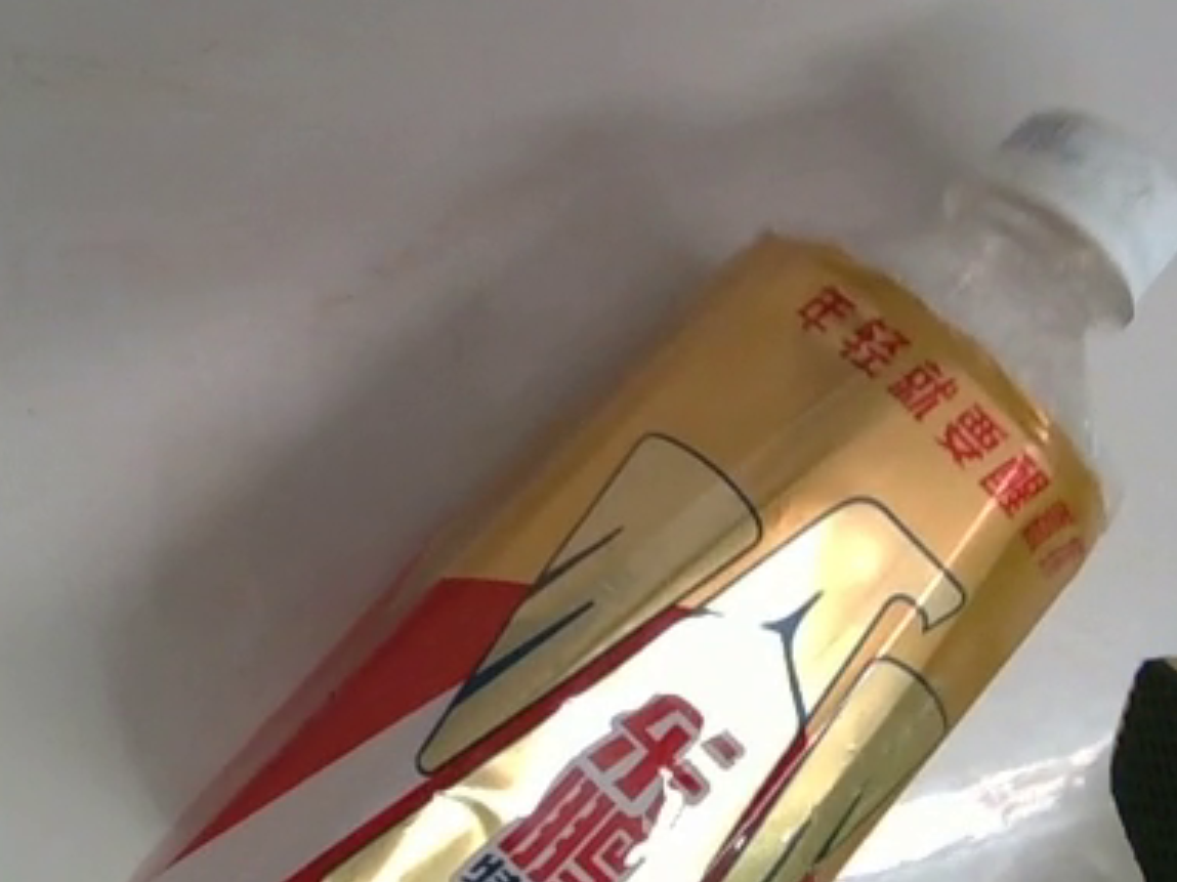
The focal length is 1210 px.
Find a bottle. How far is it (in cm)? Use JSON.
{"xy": [613, 732], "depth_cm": 14.6}
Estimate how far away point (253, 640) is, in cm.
20.1
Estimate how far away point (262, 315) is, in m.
0.203
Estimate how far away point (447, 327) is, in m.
0.206
